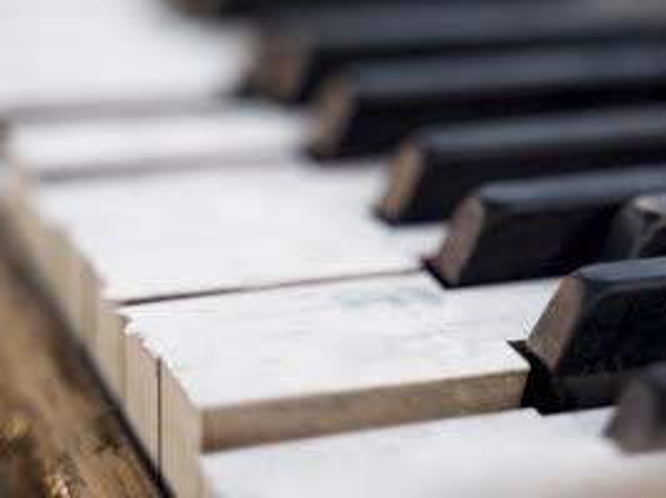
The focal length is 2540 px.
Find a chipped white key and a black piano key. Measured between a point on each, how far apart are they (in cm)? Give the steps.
Chipped white key: pixel (219, 236), depth ≈ 35.4 cm
Black piano key: pixel (597, 198), depth ≈ 34.4 cm
Offset in the image plane ≈ 5.2 cm
Depth offset = 35.4 − 34.4 = 1.0 cm
Total distance = √(offset in the image plane² + depth offset²) = √(5.2² + 1.0²) = 5.3 cm
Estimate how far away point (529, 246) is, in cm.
33.9
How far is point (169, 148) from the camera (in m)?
0.392
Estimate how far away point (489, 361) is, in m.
0.309
